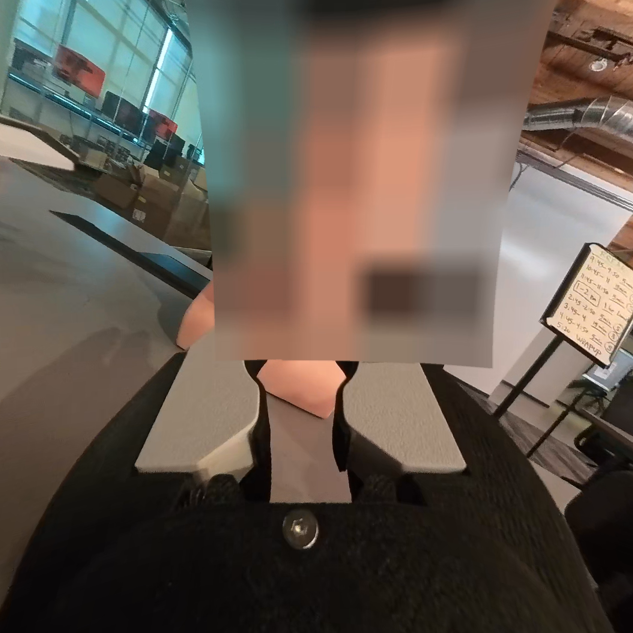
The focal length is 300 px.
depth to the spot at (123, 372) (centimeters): 22
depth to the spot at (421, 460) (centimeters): 7
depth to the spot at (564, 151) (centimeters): 349
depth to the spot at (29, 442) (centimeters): 14
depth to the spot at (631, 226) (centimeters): 510
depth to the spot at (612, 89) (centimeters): 317
